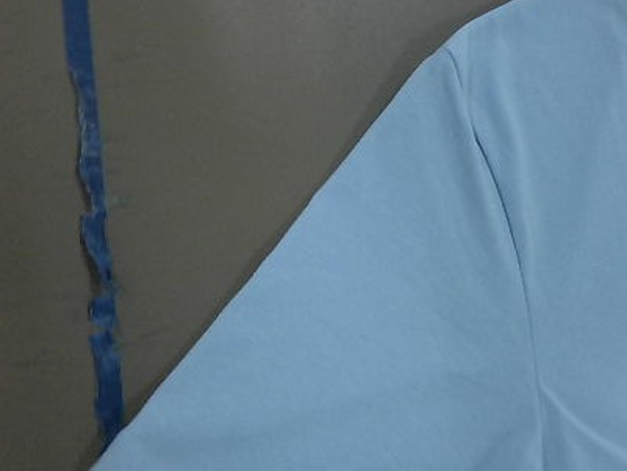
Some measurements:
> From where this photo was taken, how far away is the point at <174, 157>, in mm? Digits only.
303
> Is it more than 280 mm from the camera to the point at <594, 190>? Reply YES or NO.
YES
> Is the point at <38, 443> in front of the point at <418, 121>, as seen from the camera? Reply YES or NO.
YES
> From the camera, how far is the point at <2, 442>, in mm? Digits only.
270
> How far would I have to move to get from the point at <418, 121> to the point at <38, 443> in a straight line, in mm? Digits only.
206
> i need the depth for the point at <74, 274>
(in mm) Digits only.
285
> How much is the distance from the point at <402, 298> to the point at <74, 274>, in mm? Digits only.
137
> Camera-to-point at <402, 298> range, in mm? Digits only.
325
